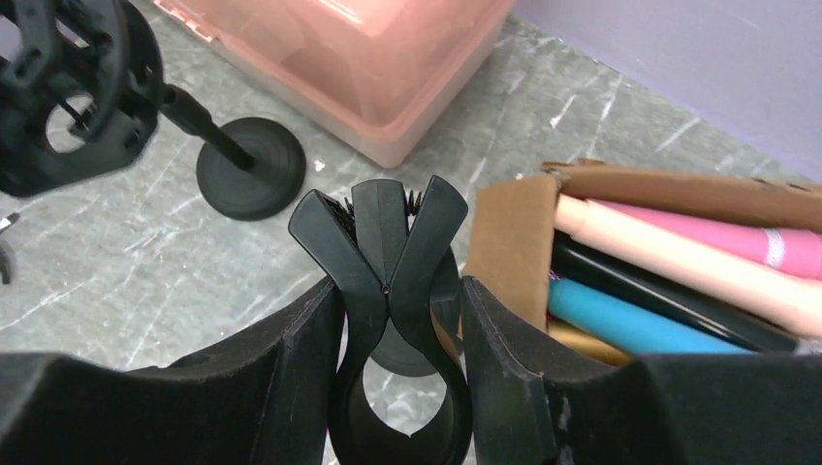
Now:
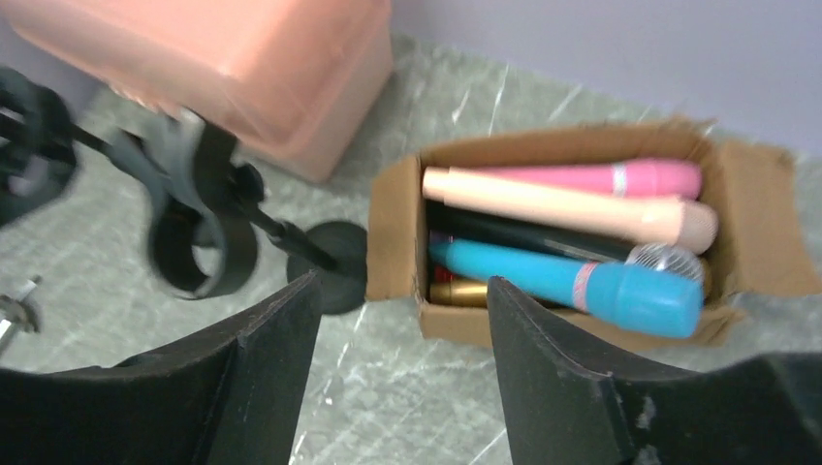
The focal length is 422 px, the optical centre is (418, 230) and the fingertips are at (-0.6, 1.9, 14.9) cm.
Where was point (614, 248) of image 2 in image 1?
[765, 331]
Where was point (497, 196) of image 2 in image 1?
[643, 244]
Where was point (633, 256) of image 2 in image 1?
[803, 351]
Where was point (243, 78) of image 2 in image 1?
[374, 36]
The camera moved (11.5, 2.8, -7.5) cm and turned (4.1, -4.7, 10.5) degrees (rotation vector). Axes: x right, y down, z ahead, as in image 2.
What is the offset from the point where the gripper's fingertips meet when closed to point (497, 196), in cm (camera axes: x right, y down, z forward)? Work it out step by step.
Match in image 1: (643, 244)
Lens distortion: small
Without the rotation = (643, 244) rotated by (-4.1, 4.7, -10.5) degrees = (691, 229)
Parallax in x = 691 - 497 = 194 px
Pixels from centre = 691 - 418 = 273 px
Depth = (focal length * move right - pixels from centre * move ahead) / parallax = (422 * 11.5 - 273 * (-7.5)) / 194 = (4853 - (-2047.5)) / 194 = 6900.5 / 194 = 35.6 cm
Right of the camera = (x - centre x) * depth / focal length = (497 - 418) * 35.6 / 422 = 6.7 cm
Down from the camera = (y - centre y) * depth / focal length = (196 - 230) * 35.6 / 422 = -2.9 cm
Offset = (right, down, depth) - fingertips = (6.7, -2.9, 35.6) - (-0.6, 1.9, 14.9) = (7.3, -4.8, 20.7) cm
Between the fingers? no
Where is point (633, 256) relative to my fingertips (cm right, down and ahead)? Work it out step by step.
Match in image 1: (803, 351)
Lens distortion: small
Without the rotation = (803, 351) rotated by (-4.1, 4.7, -10.5) degrees = (901, 312)
Parallax in x = 901 - 633 = 268 px
Pixels from centre = 901 - 418 = 483 px
Depth = (focal length * move right - pixels from centre * move ahead) / parallax = (422 * 11.5 - 483 * (-7.5)) / 268 = (4853 - (-3622.5)) / 268 = 8475.5 / 268 = 31.6 cm
Right of the camera = (x - centre x) * depth / focal length = (633 - 418) * 31.6 / 422 = 16.1 cm
Down from the camera = (y - centre y) * depth / focal length = (256 - 230) * 31.6 / 422 = 1.9 cm
Offset = (right, down, depth) - fingertips = (16.1, 1.9, 31.6) - (-0.6, 1.9, 14.9) = (16.7, 0.0, 16.7) cm
Between the fingers? no
